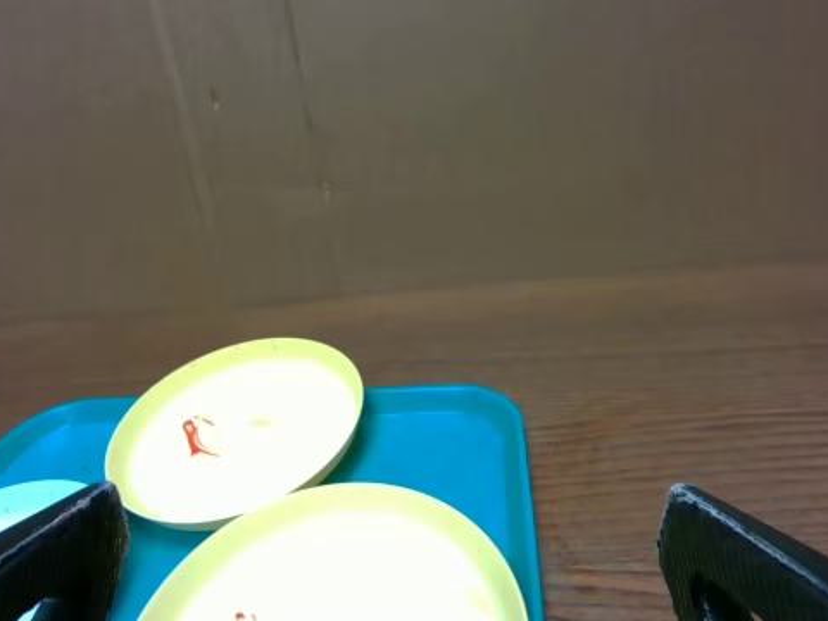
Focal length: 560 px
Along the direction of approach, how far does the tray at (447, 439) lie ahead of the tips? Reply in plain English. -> The forward distance from the fingertips along the gripper's pointing direction to the tray at (447, 439) is 24.8 cm.
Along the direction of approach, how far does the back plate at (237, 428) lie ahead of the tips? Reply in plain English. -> The forward distance from the fingertips along the gripper's pointing direction to the back plate at (237, 428) is 27.5 cm.
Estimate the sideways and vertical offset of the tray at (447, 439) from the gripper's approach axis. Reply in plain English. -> To line the gripper up with the tray at (447, 439) in its own frame, it should move 3.9 cm right and 17.5 cm down.
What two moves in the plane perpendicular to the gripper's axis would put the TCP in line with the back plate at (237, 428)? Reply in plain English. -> To center the back plate at (237, 428) on the tool axis, the gripper moves 11.8 cm left and 18.8 cm down.
